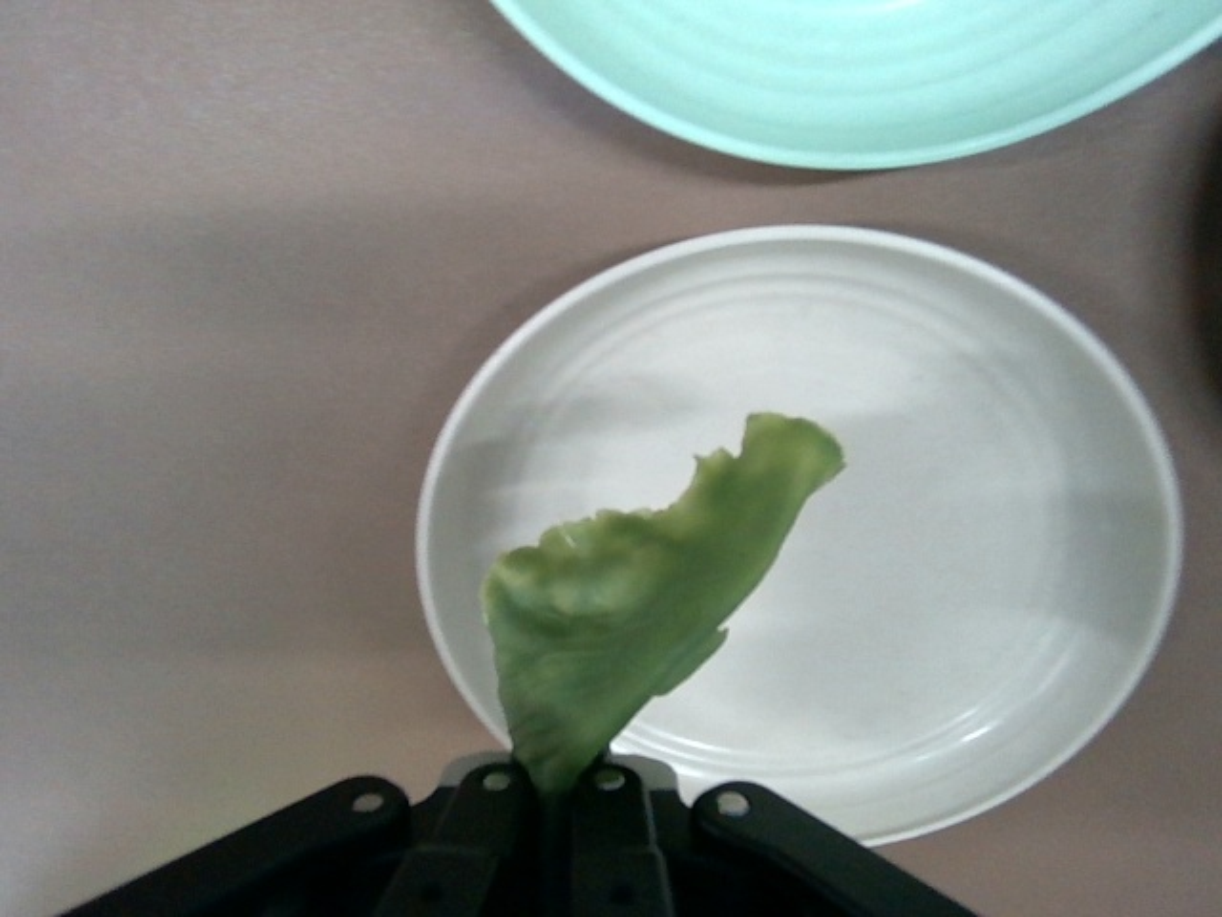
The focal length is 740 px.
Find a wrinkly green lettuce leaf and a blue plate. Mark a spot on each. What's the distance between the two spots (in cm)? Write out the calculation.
Wrinkly green lettuce leaf: pixel (604, 612), depth ≈ 11.6 cm
Blue plate: pixel (816, 85), depth ≈ 15.2 cm
Offset across the image ≈ 11.0 cm
Depth offset = 15.2 - 11.6 = 3.6 cm
Straight-line distance = √(offset across the image² + depth offset²) = √(11.0² + 3.6²) = 11.6 cm
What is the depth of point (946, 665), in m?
0.220
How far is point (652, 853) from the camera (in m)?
0.096
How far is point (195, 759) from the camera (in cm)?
29.4
